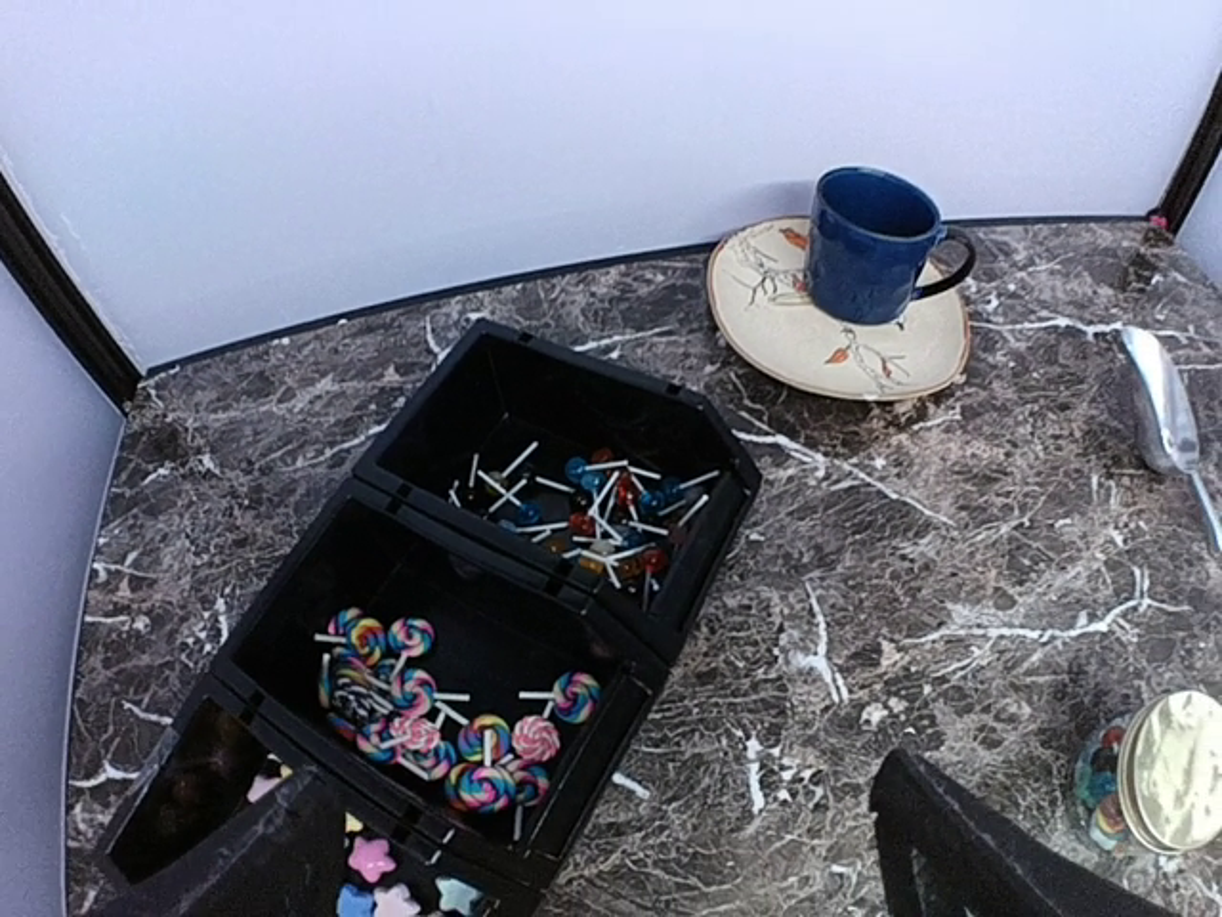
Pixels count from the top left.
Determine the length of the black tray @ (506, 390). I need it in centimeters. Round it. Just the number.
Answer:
18
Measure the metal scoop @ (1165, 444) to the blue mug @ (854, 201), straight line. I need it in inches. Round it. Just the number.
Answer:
11
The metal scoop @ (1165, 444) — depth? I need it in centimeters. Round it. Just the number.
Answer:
34
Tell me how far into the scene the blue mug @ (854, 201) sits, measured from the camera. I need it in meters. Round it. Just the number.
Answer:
0.43
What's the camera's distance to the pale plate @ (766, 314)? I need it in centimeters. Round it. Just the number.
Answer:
46
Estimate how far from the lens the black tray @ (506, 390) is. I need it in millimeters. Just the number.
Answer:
397
